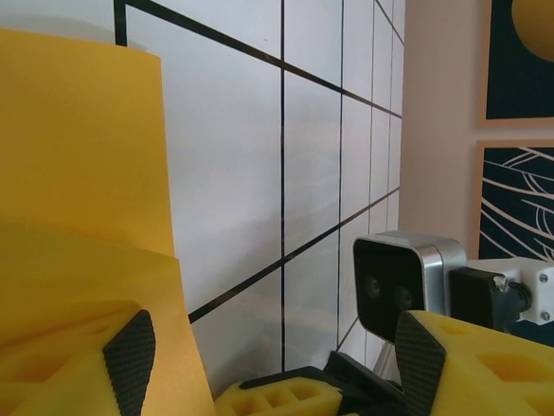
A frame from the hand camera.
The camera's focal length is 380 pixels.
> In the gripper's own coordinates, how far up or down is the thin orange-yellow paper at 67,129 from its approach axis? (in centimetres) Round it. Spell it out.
up by five centimetres
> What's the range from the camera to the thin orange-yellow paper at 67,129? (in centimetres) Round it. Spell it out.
eight centimetres
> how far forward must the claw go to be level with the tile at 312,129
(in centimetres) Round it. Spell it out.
fifteen centimetres
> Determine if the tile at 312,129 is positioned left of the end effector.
no
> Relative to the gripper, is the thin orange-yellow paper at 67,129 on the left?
yes
